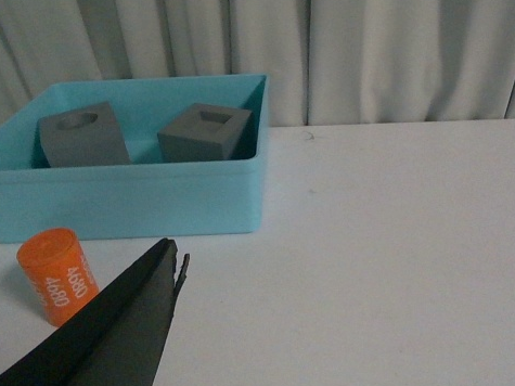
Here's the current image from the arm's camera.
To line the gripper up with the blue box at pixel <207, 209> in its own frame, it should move 10.8 cm to the left and 22.5 cm down.
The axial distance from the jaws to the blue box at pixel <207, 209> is 29.4 cm.
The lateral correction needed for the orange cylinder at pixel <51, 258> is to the left.
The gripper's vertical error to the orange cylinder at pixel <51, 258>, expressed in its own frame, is 18.7 cm down.
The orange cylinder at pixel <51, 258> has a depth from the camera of 35.2 cm.
